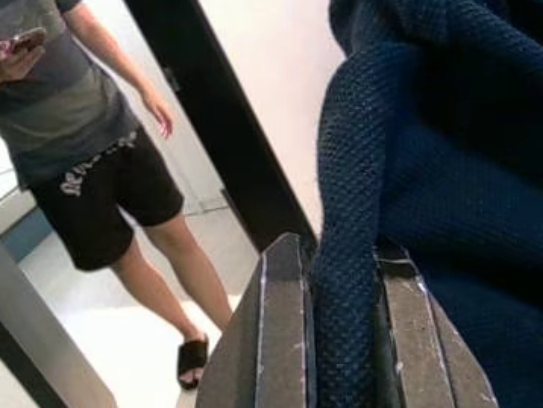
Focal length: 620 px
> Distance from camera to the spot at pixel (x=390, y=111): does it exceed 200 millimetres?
No
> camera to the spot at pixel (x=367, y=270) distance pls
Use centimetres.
7.9 centimetres
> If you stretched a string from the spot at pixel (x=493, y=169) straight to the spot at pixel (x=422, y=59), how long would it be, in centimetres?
2.3 centimetres
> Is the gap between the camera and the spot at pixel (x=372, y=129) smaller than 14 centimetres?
Yes
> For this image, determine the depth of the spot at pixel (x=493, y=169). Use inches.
4.0 inches
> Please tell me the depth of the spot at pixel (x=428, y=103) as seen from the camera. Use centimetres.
9.8 centimetres
